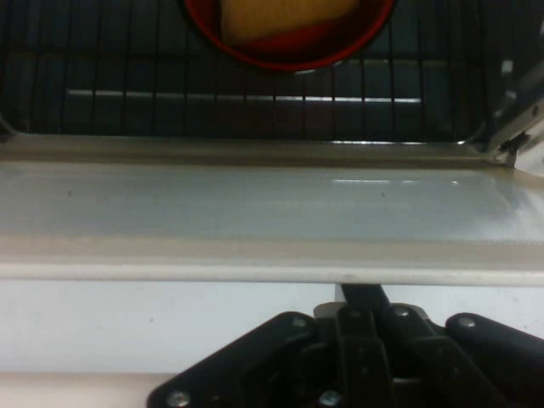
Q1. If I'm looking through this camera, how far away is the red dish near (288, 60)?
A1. About 43.0 centimetres

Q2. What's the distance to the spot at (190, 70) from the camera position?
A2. About 42.9 centimetres

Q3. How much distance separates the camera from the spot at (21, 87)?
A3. About 40.8 centimetres

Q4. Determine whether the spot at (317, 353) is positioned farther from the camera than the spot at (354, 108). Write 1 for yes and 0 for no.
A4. 0

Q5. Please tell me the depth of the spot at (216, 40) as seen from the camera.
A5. About 41.7 centimetres

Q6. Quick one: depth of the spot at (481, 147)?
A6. About 40.1 centimetres

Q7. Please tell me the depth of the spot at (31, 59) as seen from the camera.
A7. About 41.8 centimetres

